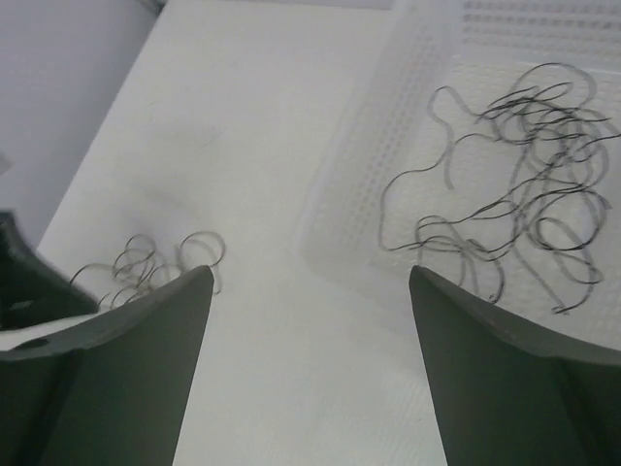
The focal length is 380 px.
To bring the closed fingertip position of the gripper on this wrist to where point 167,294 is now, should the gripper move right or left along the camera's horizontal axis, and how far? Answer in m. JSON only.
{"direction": "left", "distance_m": 0.041}

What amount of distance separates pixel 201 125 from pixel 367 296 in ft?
1.25

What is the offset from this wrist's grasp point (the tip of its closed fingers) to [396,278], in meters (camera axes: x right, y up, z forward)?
(0.094, -0.029, 0.255)

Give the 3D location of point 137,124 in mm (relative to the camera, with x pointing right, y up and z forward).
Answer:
(-305, 194, 656)

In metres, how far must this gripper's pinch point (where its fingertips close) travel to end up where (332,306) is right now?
0.29

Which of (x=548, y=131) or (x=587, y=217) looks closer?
(x=587, y=217)

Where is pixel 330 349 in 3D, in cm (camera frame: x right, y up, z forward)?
(2.2, -12.7, 42.0)

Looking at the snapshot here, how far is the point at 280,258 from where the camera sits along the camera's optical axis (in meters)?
0.47

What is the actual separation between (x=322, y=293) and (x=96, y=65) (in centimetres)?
64.8

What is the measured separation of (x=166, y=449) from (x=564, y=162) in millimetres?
411

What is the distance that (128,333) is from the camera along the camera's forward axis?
83 millimetres

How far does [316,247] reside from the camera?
360 mm

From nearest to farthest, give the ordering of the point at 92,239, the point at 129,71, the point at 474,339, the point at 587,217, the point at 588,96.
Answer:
1. the point at 474,339
2. the point at 587,217
3. the point at 588,96
4. the point at 92,239
5. the point at 129,71

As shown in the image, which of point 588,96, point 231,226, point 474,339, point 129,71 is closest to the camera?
point 474,339

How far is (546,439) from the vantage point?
0.07 meters

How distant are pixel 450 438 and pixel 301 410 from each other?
0.34m

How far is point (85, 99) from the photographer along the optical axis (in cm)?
72.5

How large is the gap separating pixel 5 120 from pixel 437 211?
71.4cm

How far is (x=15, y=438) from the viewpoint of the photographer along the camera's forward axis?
0.06 meters

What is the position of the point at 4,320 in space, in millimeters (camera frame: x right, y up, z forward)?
(-266, -75, 322)

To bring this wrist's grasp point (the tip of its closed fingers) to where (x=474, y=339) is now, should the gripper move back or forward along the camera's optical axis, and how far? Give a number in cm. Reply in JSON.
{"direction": "back", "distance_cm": 5.8}

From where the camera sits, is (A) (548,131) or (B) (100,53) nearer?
(A) (548,131)

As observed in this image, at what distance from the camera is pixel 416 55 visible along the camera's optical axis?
399mm

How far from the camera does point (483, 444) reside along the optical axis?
0.284 feet

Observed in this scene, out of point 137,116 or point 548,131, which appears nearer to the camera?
point 548,131

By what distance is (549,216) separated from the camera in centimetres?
35.7

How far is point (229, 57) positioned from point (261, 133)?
0.17 m
